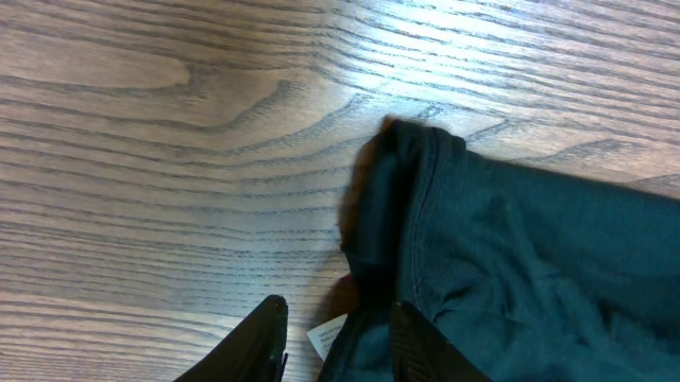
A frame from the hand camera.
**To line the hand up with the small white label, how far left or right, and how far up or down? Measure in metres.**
Translate 0.009 m left and 0.079 m down.

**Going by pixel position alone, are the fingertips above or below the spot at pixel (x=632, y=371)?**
In the image, the fingertips are above the spot at pixel (x=632, y=371).

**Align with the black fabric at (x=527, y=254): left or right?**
Going by the photo, right.

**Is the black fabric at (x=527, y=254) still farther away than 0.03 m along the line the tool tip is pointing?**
yes

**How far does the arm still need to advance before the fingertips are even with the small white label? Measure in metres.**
The small white label: 0.062 m.

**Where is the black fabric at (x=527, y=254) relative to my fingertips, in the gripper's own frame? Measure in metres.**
Shift 0.089 m right, 0.026 m down and 0.062 m forward.

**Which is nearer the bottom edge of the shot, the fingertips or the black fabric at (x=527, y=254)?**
The fingertips are nearer the bottom of the shot than the black fabric at (x=527, y=254).

